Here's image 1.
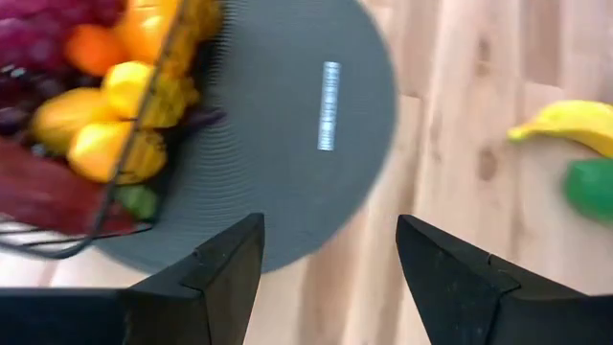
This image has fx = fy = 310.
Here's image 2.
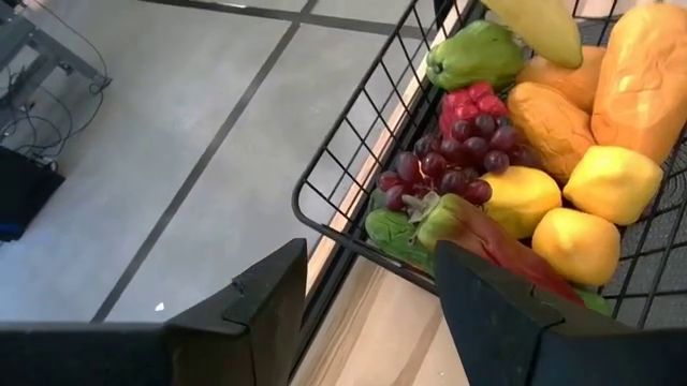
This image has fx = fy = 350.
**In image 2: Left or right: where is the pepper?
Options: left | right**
right

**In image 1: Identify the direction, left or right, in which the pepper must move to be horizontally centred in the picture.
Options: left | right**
left

